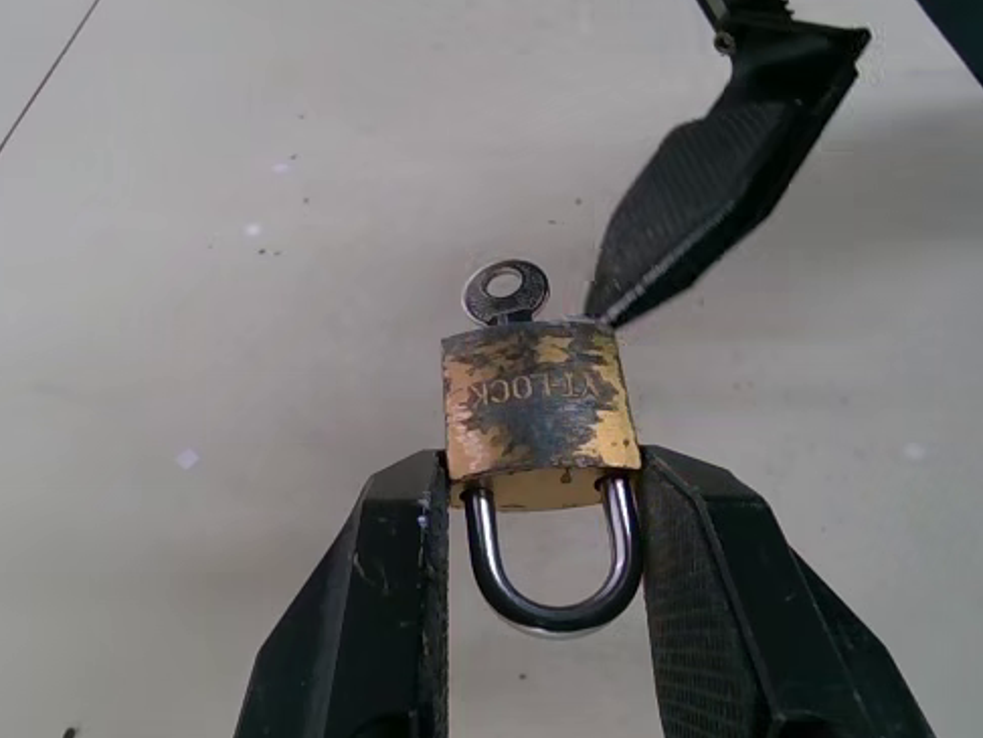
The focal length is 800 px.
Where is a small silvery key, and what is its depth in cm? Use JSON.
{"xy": [506, 294], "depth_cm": 11.0}
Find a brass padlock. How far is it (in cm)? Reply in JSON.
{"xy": [539, 427], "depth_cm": 9.5}
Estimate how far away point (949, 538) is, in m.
0.189
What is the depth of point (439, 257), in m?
0.252
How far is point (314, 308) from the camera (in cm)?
23.8
